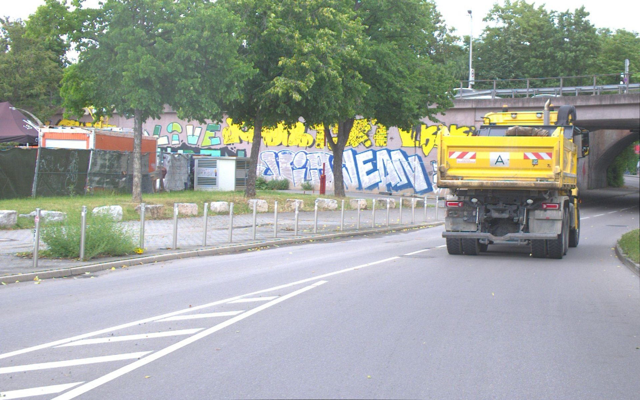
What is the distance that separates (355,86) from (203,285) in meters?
28.5

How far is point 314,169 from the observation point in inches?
2684

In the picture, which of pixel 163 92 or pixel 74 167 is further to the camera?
pixel 74 167

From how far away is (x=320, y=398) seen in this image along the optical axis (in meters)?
8.10

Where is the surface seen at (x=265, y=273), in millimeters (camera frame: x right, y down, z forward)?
(-859, 1262, 18716)

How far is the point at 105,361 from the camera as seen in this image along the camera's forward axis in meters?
9.47

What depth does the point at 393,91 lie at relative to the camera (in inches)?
1941

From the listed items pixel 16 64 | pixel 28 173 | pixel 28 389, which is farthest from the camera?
pixel 16 64

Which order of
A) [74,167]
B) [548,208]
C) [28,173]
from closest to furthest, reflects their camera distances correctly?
1. [548,208]
2. [28,173]
3. [74,167]

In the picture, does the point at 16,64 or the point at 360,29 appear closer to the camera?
the point at 360,29

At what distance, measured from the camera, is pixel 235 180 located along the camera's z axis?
52753 mm

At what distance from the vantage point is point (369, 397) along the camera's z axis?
8133mm

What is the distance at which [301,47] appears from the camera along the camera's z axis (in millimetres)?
42023

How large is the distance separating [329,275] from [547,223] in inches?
255

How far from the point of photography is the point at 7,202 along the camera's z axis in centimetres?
3182

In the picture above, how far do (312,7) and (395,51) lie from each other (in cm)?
653

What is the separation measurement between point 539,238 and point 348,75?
71.6ft

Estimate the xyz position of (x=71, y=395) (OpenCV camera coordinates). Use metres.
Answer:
(-1.73, 1.39, 8.00)

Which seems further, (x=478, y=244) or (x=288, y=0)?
(x=288, y=0)

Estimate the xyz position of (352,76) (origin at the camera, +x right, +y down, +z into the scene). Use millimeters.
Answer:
(1337, -4538, 43664)

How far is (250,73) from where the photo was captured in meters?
35.3

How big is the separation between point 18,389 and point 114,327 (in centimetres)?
361

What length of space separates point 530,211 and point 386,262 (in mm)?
3295
